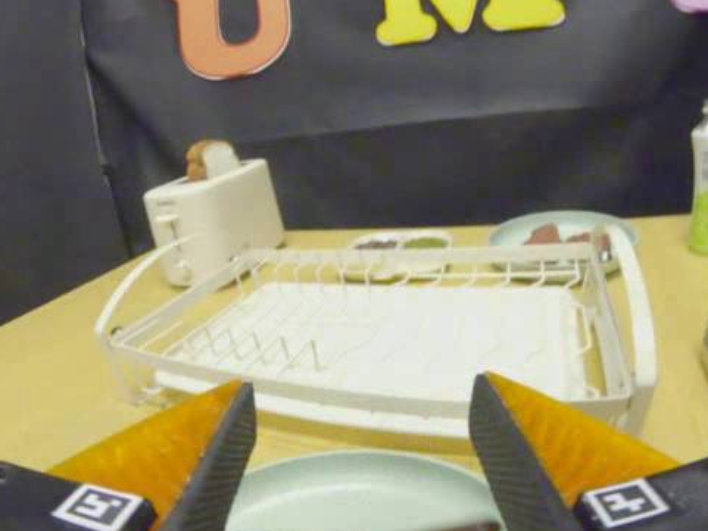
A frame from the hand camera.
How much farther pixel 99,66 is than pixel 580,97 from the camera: 19.9 cm.
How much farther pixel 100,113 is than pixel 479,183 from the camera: 14.4 cm.
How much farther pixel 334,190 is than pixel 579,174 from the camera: 16.3 cm.
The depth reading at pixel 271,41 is 84.0 cm.
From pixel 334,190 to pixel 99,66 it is 66.9 cm.
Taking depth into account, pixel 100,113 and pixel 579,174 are 106.8 cm apart.
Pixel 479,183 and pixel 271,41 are 52.2 cm apart.
